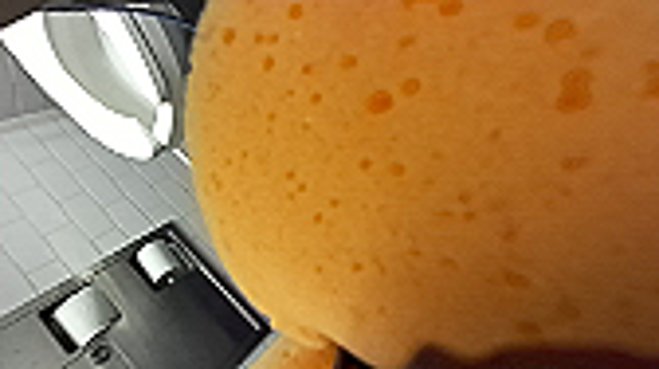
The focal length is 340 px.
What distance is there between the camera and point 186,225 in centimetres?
113.1

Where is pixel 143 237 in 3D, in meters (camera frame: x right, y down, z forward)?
(-0.536, 0.151, 1.035)

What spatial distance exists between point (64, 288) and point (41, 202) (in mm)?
275

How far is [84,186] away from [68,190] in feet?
0.138

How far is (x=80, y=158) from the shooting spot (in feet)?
3.636

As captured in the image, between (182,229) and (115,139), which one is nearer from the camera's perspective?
(115,139)

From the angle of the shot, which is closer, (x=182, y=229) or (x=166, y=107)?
(x=166, y=107)

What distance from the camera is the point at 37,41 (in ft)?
2.428

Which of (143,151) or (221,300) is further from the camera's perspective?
(221,300)

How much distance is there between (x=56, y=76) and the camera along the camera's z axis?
77.6 centimetres

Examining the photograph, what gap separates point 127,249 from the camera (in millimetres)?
998

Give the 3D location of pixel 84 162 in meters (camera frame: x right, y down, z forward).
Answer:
(-0.765, -0.080, 1.107)

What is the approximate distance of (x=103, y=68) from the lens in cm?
80.2

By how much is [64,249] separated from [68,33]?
557 millimetres

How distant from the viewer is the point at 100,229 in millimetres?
1002

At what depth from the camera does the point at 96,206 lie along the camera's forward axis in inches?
40.86

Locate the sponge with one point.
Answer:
(421, 178)

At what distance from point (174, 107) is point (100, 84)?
0.929 feet
